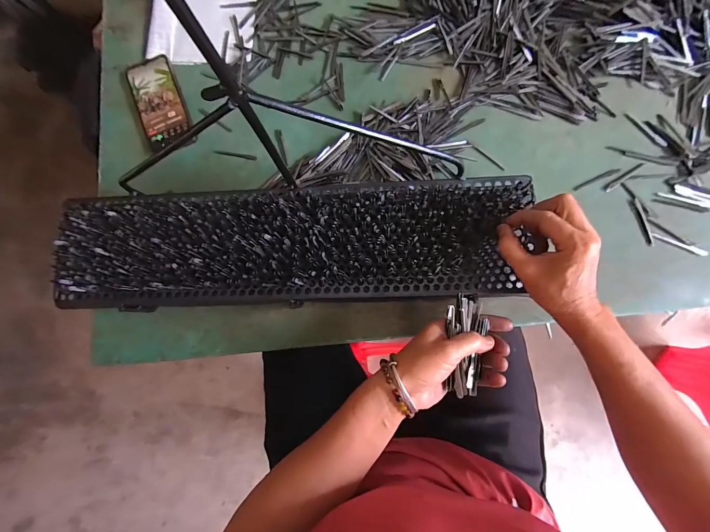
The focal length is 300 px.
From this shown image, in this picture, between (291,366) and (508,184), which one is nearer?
(508,184)

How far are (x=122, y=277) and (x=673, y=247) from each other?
0.708 metres

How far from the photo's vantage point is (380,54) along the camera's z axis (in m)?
0.479

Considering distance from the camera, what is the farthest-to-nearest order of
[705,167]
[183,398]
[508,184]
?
[183,398], [705,167], [508,184]

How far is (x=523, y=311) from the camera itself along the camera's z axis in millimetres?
400

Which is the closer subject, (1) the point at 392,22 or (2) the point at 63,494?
(1) the point at 392,22

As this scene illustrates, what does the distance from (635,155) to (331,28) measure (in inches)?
19.42

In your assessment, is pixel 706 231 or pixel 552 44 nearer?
pixel 706 231

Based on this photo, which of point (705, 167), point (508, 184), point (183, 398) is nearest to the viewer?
point (508, 184)

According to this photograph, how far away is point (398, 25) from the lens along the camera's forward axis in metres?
0.486

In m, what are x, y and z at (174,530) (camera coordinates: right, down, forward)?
(-0.615, 0.903, 1.035)

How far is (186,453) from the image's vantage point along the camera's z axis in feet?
3.386

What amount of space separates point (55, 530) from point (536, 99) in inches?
73.80

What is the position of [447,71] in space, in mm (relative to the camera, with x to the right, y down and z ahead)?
(142, -300, 467)

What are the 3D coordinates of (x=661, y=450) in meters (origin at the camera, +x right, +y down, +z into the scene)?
(0.265, 0.160, 0.262)

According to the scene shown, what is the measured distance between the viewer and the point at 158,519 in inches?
40.41

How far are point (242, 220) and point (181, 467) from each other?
1088mm

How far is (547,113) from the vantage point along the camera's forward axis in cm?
44.3

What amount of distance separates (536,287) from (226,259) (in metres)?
0.340

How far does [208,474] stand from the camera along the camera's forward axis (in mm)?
1042

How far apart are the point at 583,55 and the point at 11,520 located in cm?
195.3

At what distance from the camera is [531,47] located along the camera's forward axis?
0.453m

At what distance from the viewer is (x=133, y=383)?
39.51 inches
